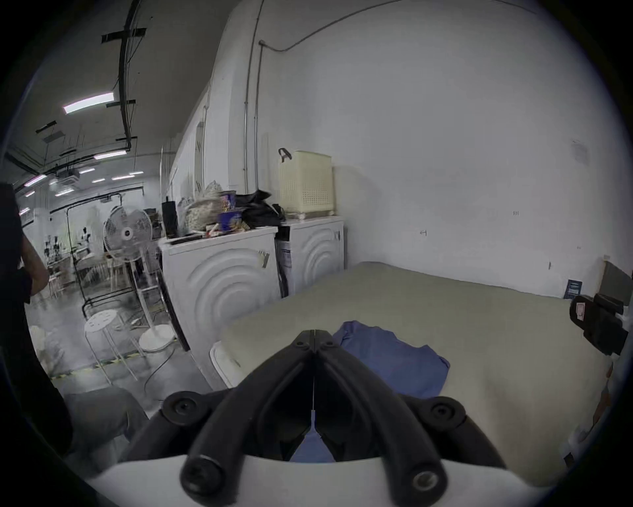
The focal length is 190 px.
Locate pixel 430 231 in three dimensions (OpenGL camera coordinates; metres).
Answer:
(0.756, 0.153, -1.098)

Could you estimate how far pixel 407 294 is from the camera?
2.799 feet

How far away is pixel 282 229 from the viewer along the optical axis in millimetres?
1022

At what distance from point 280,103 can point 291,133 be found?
20.35 inches

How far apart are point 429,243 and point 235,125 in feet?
6.367

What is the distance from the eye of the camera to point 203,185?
6.525 feet

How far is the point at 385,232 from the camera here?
1324 mm

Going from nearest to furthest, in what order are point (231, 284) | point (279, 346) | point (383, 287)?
point (279, 346) < point (231, 284) < point (383, 287)

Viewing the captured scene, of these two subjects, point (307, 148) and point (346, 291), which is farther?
point (307, 148)

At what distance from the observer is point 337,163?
1.462 m

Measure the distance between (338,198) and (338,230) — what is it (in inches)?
13.60

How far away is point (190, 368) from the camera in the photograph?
0.972 meters

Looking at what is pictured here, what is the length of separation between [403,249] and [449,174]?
618 millimetres

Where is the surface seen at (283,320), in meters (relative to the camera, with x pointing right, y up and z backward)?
(-0.134, -0.262, -0.704)

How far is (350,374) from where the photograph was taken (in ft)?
0.222

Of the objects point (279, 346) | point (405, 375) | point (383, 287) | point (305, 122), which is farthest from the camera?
point (305, 122)

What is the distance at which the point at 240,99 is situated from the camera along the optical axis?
1349mm

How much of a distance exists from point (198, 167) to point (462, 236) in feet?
9.503

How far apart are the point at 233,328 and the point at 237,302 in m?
0.174

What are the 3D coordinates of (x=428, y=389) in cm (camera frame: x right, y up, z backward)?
(28.5, -34.4, -34.0)

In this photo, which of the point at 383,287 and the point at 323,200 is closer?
the point at 383,287

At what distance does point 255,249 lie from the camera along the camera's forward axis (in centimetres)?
84.8

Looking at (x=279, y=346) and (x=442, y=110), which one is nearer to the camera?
(x=279, y=346)
